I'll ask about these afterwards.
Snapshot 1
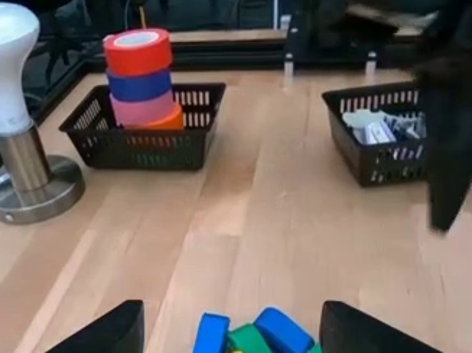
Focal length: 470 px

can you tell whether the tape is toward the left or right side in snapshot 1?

left

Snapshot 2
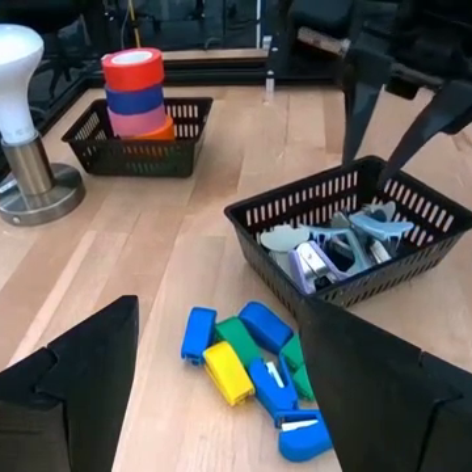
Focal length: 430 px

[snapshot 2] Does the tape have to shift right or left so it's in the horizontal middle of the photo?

right

